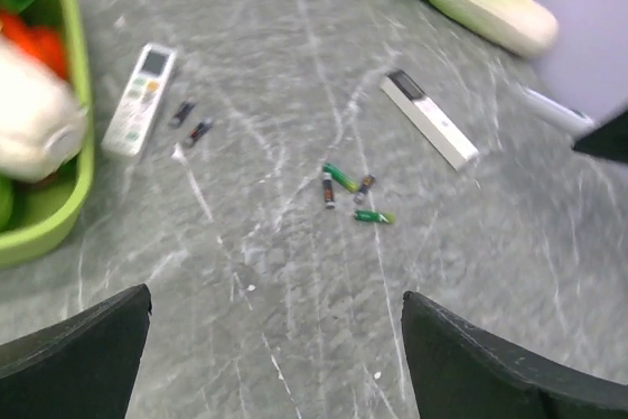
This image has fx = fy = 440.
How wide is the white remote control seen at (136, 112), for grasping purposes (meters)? 0.04 m
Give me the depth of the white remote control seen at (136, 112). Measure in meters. 0.44 m
